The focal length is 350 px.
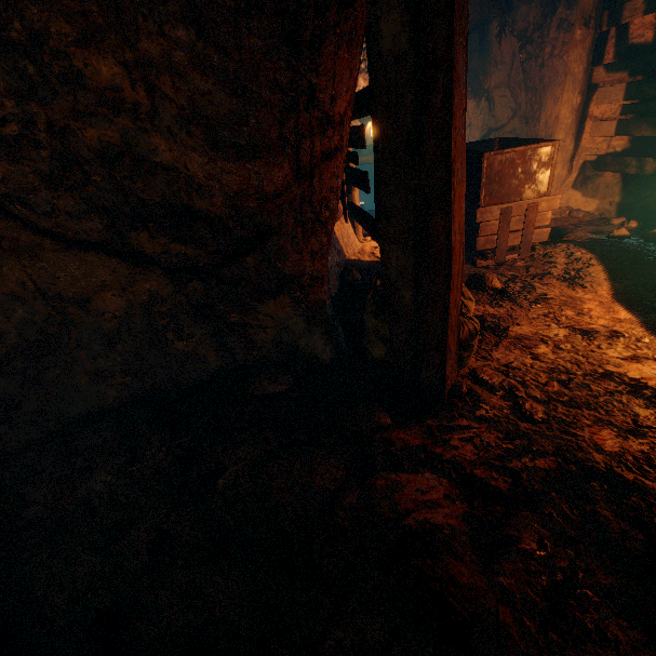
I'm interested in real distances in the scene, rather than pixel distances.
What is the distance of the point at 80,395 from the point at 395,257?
2939 mm

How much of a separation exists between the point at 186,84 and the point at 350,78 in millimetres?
1125

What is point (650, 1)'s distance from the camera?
4.79 meters

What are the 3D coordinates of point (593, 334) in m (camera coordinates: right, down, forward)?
(2.66, 0.07, 3.40)

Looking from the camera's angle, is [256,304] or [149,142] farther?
[256,304]

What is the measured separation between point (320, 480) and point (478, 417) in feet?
4.26

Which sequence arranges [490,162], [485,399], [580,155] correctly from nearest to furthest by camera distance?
1. [485,399]
2. [490,162]
3. [580,155]

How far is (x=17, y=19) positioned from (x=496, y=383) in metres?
3.89

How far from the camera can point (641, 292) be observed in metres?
3.90

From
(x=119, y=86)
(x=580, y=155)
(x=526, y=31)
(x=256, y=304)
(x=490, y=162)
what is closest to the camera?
(x=119, y=86)

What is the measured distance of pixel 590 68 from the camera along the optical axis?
5836mm

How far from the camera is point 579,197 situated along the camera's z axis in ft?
20.9

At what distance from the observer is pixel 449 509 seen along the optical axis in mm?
2084

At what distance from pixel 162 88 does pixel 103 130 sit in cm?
49

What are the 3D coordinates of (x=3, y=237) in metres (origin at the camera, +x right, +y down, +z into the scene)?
(-2.37, -0.66, 2.58)

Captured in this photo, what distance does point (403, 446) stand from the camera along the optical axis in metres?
2.49

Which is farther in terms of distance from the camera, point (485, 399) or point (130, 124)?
point (485, 399)

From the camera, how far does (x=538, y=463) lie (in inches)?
88.3

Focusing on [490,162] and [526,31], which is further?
[526,31]

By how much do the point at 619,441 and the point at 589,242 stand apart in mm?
3947

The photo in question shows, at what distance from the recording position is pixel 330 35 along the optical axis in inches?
87.3

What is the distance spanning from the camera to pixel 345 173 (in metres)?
5.40

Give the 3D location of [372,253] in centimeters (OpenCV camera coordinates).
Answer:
(80, -133, 618)
